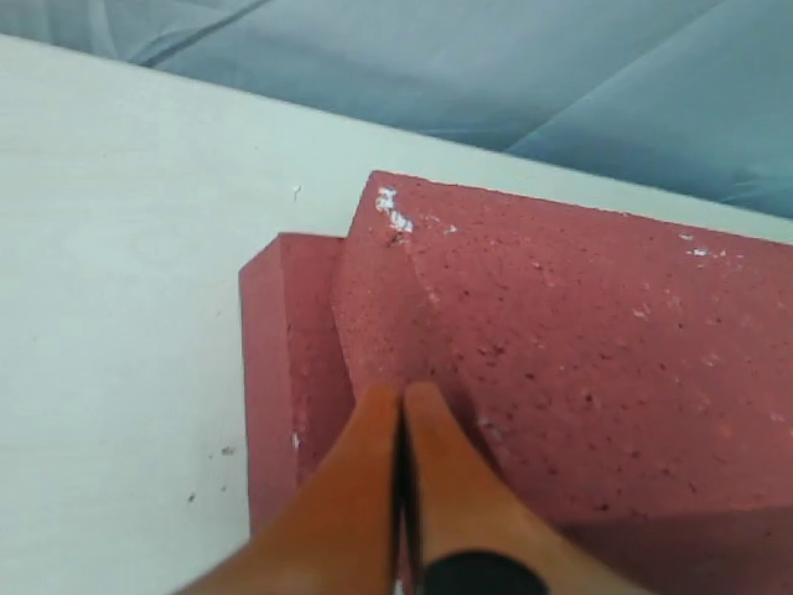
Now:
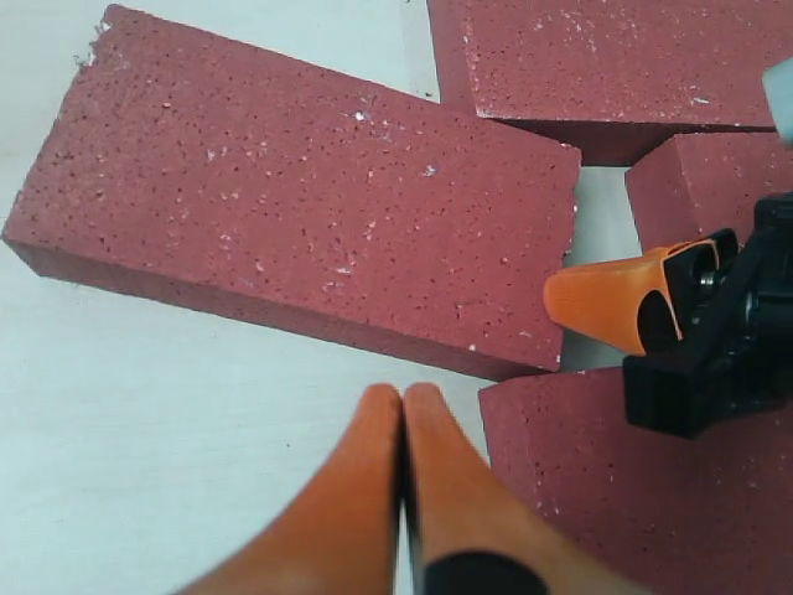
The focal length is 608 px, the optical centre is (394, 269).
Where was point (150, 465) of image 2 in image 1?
out of view
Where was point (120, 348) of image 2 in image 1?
out of view
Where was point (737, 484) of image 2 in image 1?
out of view
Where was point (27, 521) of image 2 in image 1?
out of view
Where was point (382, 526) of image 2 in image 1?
on the gripper
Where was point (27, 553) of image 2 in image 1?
out of view
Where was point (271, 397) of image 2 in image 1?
out of view
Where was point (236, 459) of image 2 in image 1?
out of view
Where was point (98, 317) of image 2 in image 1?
out of view
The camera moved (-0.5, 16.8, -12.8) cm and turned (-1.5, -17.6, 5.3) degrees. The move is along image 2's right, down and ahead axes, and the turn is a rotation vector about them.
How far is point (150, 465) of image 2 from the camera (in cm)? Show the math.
In image 1: out of view, so can't triangulate
Depth ≈ 26.7 cm
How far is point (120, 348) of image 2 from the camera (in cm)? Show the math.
In image 1: out of view, so can't triangulate
Depth ≈ 27.9 cm
